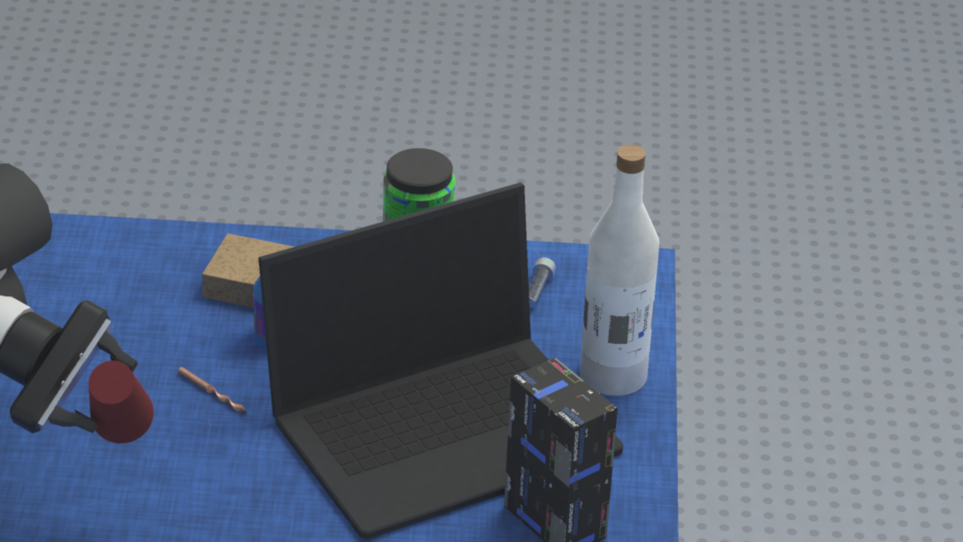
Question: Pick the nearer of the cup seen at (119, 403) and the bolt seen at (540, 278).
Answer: the cup

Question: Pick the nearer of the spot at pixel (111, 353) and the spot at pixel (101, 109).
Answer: the spot at pixel (111, 353)

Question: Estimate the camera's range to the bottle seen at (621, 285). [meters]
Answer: 3.08 m

